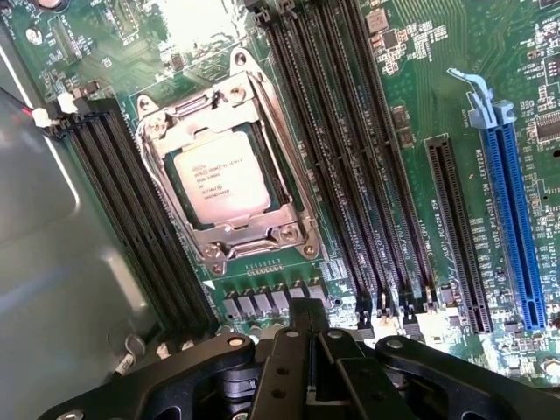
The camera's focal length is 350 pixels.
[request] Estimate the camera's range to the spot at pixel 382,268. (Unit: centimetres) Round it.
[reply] I'd say 17 cm.
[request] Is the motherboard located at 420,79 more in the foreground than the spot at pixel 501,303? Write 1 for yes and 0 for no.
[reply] 1
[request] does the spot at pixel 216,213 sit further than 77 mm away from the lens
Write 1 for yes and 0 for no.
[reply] 1
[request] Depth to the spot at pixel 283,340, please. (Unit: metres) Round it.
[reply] 0.10 m, roughly.
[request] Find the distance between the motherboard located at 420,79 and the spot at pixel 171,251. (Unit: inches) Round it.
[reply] Straight line: 6 in.
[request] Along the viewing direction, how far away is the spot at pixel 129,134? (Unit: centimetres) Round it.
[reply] Around 18 cm.
